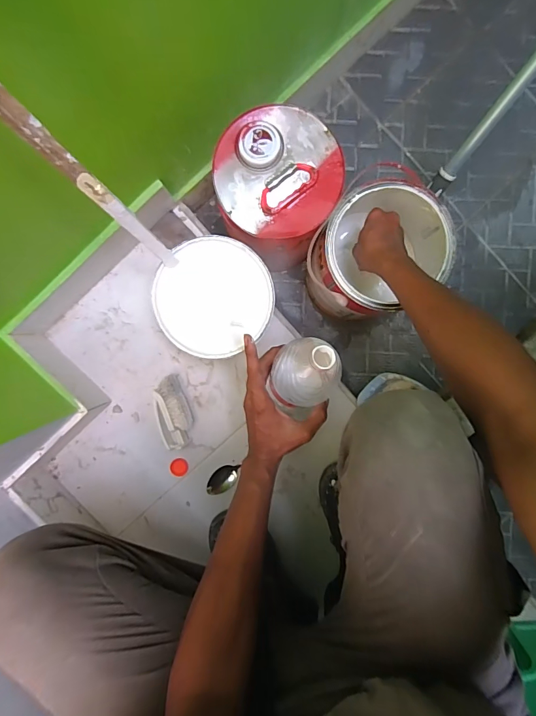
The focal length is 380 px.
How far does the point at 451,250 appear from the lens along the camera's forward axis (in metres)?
0.510

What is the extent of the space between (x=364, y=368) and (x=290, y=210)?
36.1 centimetres

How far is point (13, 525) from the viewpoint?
53.7cm

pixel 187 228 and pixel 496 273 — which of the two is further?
pixel 496 273

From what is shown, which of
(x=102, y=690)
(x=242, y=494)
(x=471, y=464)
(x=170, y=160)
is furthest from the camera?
(x=170, y=160)

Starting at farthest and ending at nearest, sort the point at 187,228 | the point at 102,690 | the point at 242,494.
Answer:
the point at 187,228 → the point at 242,494 → the point at 102,690

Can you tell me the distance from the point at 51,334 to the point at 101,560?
0.426 meters

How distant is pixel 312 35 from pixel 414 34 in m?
0.298

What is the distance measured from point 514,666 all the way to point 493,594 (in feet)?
0.625

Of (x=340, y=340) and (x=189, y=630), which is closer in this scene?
(x=189, y=630)

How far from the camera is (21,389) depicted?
52.0 centimetres

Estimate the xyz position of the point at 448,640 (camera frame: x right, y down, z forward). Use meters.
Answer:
(0.157, 0.245, 0.329)

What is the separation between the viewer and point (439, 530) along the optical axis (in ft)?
0.951

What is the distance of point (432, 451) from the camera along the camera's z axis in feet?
0.937

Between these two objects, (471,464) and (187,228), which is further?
(187,228)

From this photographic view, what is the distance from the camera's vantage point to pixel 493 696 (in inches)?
15.56

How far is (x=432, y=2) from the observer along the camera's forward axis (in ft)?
2.316

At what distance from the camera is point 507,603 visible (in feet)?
1.104

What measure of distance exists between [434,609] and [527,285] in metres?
0.653

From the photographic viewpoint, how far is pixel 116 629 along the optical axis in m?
0.366

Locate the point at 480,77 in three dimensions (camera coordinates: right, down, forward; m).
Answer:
(0.405, -0.535, 0.722)

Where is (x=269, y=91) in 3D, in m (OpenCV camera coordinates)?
(0.003, -0.413, 0.588)

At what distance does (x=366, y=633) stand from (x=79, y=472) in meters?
0.525
